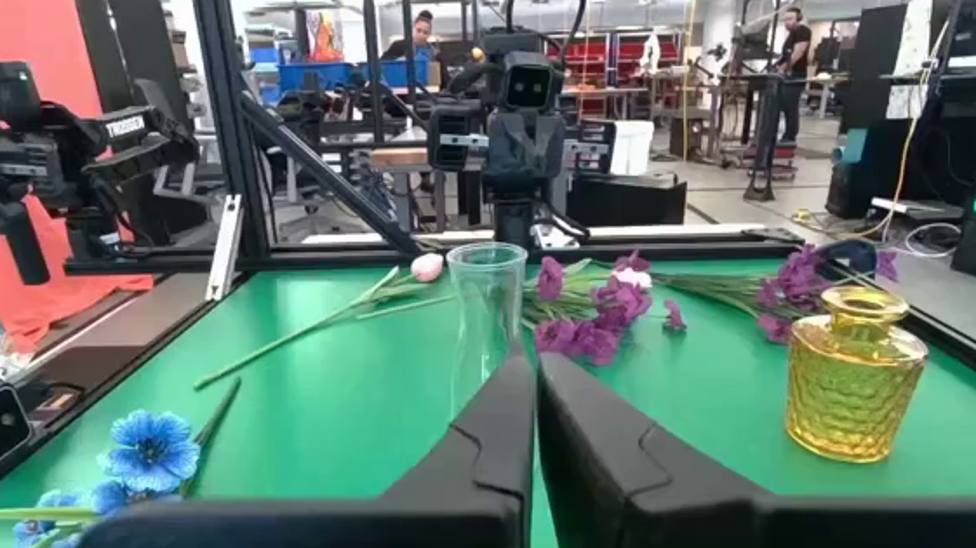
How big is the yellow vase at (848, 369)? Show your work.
Actual span ≈ 11.0 cm
Opposite edges: (816, 453), (879, 291)
Apparent span = sqrt((879 - 816)^2 + (453 - 291)^2) = 174 px
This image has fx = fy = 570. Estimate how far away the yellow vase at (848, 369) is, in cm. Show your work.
Depth = focal length * actual span / apparent span = 570 * 11.0 / 174 = 36.0 cm
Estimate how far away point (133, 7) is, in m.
3.410
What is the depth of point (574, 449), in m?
0.078
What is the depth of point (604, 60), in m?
5.092
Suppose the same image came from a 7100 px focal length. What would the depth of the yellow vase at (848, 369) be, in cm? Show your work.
Depth = focal length * actual span / apparent span = 7100 * 11.0 / 174 = 448.9 cm
